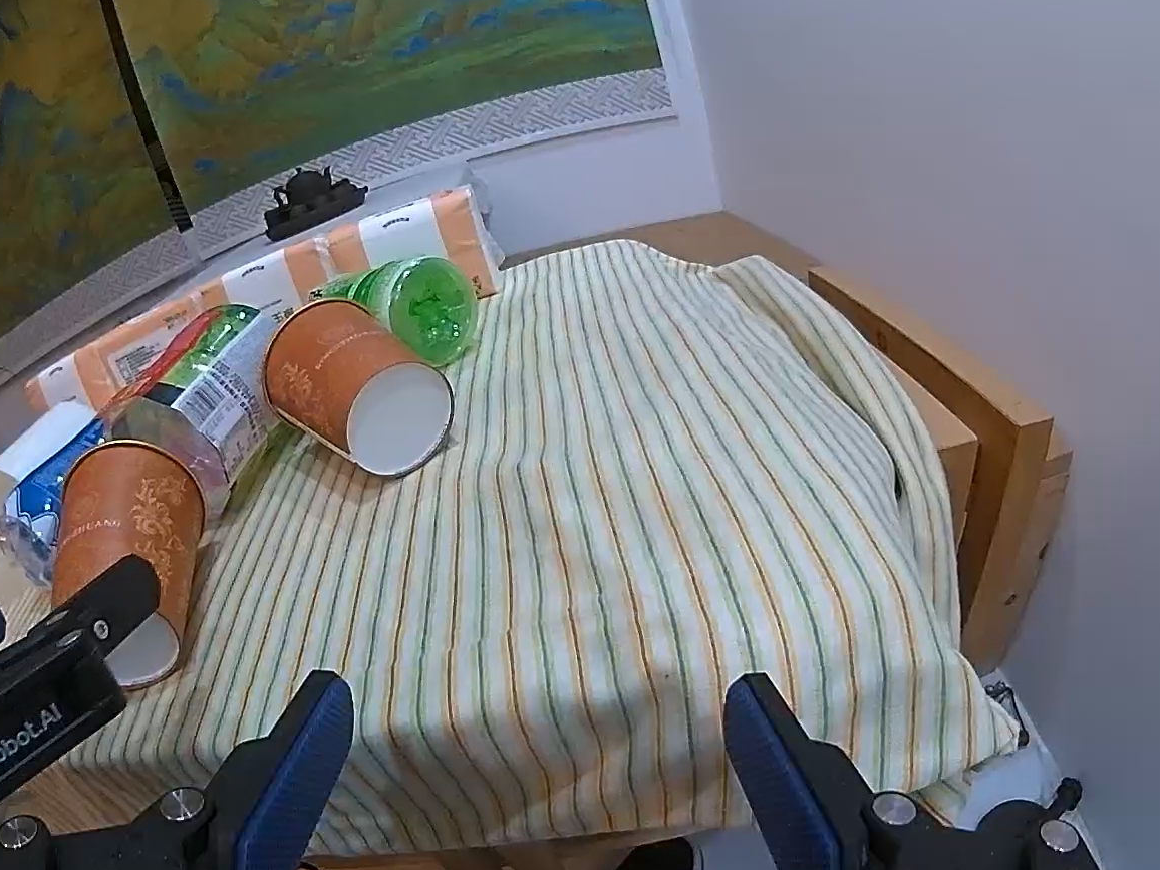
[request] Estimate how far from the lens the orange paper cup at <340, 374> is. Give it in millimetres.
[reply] 248 millimetres.
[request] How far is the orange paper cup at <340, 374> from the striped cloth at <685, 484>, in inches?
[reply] They're about 5.8 inches apart.
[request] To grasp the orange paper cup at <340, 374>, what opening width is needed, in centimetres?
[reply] Maybe 5.5 centimetres.
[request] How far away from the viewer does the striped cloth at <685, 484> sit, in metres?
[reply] The camera is 0.211 metres from the striped cloth at <685, 484>.
